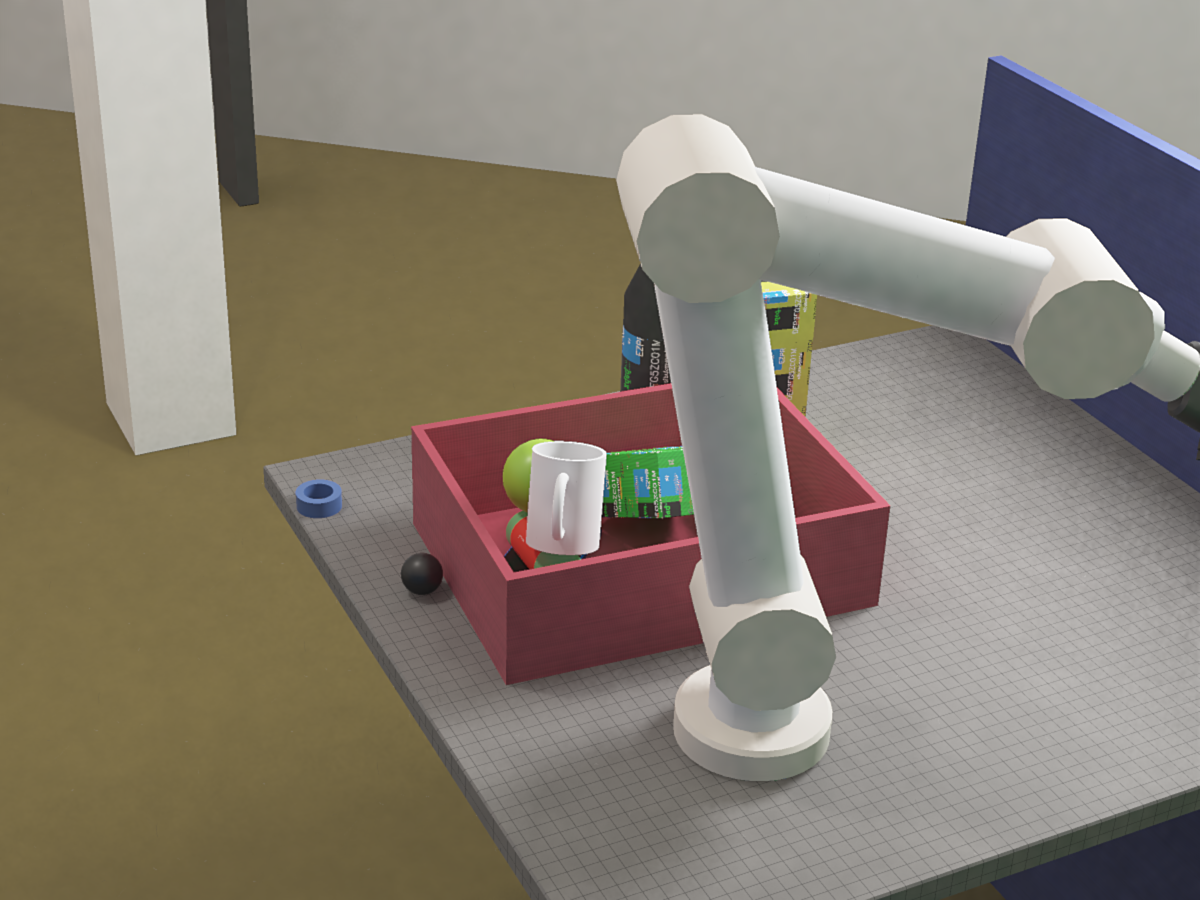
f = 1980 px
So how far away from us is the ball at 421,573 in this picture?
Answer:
1.98 m
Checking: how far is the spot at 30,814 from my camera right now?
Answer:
2.85 m
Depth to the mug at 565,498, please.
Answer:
1.91 m
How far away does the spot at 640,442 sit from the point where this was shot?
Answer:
2.17 m
